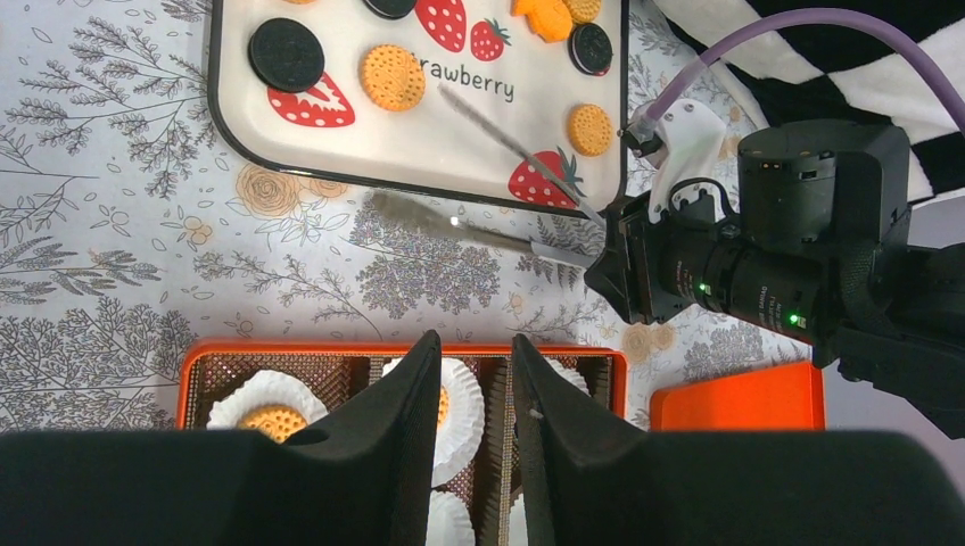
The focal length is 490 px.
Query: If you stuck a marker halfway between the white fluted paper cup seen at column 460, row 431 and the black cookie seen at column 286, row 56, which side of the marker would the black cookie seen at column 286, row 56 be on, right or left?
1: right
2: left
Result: 2
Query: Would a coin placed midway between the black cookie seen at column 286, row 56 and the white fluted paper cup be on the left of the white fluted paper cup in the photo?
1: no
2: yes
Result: 2
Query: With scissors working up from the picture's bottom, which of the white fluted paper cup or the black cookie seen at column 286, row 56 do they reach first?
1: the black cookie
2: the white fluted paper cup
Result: 2
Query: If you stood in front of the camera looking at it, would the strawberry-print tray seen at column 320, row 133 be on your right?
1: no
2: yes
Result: 2
